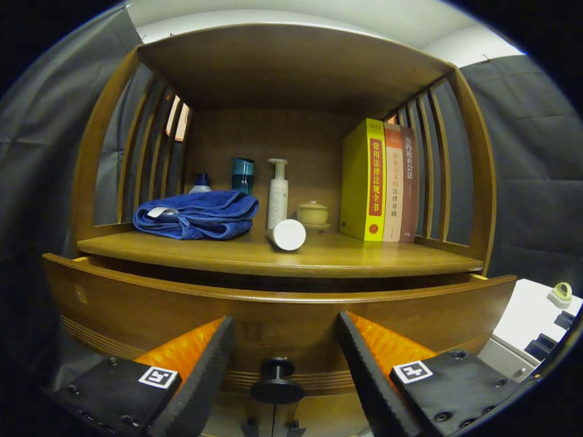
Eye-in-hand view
Please report the distance between the lens and point column 166, row 364. ~68mm.
Please report the distance between the lens and point column 291, row 183. ~656mm.
Please report the distance between the lens and point column 390, row 234. ~460mm.
Please report the distance between the lens and point column 288, row 186. ~601mm.
